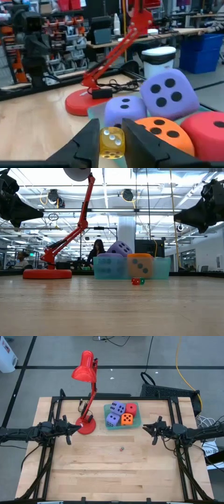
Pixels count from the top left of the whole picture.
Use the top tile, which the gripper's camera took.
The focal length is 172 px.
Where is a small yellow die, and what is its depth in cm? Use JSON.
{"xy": [111, 142], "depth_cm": 9.6}
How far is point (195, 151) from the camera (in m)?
0.21
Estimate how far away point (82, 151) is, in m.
0.06
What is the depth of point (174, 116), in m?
0.27
